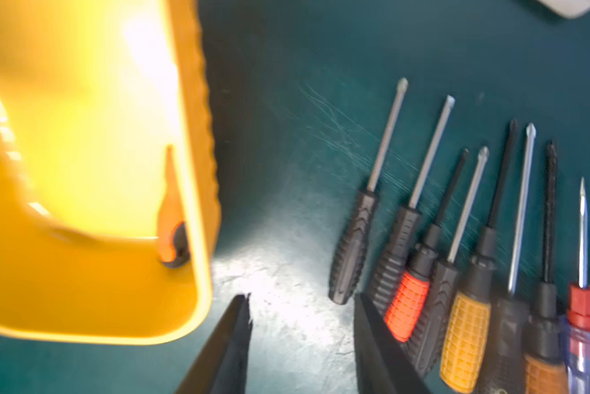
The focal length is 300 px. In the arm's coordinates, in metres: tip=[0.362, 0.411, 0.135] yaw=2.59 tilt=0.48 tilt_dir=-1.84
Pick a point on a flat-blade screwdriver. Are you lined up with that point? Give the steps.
Flat-blade screwdriver: at (349, 256)
Going straight down, the gripper lands at: (318, 230)
Offset right in the image ≈ 0.022 m
Offset up in the image ≈ -0.013 m
Image right, in the arm's axes = (cos(yaw), sin(yaw)) = (cos(2.59), sin(2.59)) = (-0.852, 0.524)
Image up, in the arm's axes = (-sin(yaw), cos(yaw)) = (-0.524, -0.852)
Move = offset right × image right + offset up × image up = 0.022 × (-0.852, 0.524) + (-0.013) × (-0.524, -0.852) = (-0.012, 0.023) m
Goal = tip + move = (0.362, 0.411) + (-0.012, 0.023) = (0.350, 0.434) m
Length of the move = √((-0.012)² + 0.023²) = 0.026 m
Lined up (within 0.02 m)? 0.026 ≥ 0.02, so no
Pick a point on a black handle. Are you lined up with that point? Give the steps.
Black handle: at (385, 279)
Going straight down, the gripper lands at: (318, 230)
Offset right in the image ≈ 0.045 m
Offset up in the image ≈ -0.025 m
Image right, in the arm's axes = (cos(yaw), sin(yaw)) = (cos(2.59), sin(2.59)) = (-0.852, 0.524)
Image up, in the arm's axes = (-sin(yaw), cos(yaw)) = (-0.524, -0.852)
Move = offset right × image right + offset up × image up = 0.045 × (-0.852, 0.524) + (-0.025) × (-0.524, -0.852) = (-0.025, 0.045) m
Goal = tip + move = (0.362, 0.411) + (-0.025, 0.045) = (0.337, 0.456) m
Length of the move = √((-0.025)² + 0.045²) = 0.051 m
Lined up (within 0.02 m)? 0.051 ≥ 0.02, so no
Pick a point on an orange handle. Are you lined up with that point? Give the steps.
Orange handle: at (403, 313)
Going straight down, the gripper lands at: (318, 230)
Offset right in the image ≈ 0.056 m
Offset up in the image ≈ -0.044 m
Image right, in the arm's axes = (cos(yaw), sin(yaw)) = (cos(2.59), sin(2.59)) = (-0.852, 0.524)
Image up, in the arm's axes = (-sin(yaw), cos(yaw)) = (-0.524, -0.852)
Move = offset right × image right + offset up × image up = 0.056 × (-0.852, 0.524) + (-0.044) × (-0.524, -0.852) = (-0.025, 0.067) m
Goal = tip + move = (0.362, 0.411) + (-0.025, 0.067) = (0.337, 0.478) m
Length of the move = √((-0.025)² + 0.067²) = 0.072 m
Lined up (within 0.02 m)? 0.072 ≥ 0.02, so no
